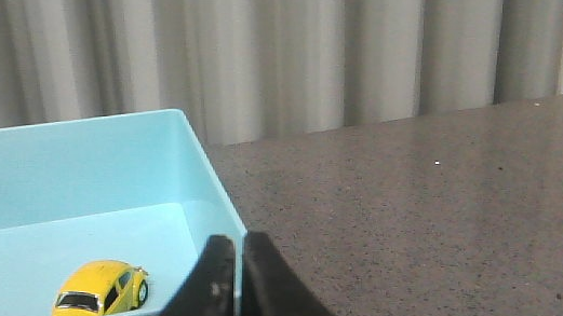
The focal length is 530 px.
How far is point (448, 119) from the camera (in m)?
0.801
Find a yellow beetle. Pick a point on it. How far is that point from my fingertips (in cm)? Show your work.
Where the fingertips would meet: at (232, 298), depth: about 11.6 cm
Yellow beetle: at (105, 287), depth: about 35.4 cm
Ahead = object depth - fingertip depth = 35.4 - 11.6 = 23.8 cm
Right of the fingertips: about -8.5 cm
Down from the fingertips: about 6.0 cm
Straight-line distance = sqrt(ahead^2 + right^2 + down^2) = sqrt(23.8^2 + (-8.5)^2 + 6.0^2) = 26.0 cm
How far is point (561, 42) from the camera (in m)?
0.816
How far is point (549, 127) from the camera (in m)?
0.748
